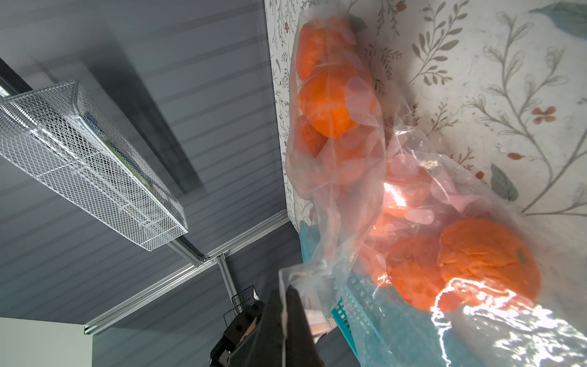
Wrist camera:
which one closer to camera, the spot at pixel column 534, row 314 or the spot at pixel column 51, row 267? spot at pixel column 534, row 314
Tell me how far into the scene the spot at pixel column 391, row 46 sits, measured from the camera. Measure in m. 0.218
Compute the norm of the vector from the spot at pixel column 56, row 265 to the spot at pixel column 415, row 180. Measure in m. 0.888
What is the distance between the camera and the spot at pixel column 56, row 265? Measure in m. 0.568
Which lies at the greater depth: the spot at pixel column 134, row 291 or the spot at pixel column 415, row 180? spot at pixel column 134, row 291
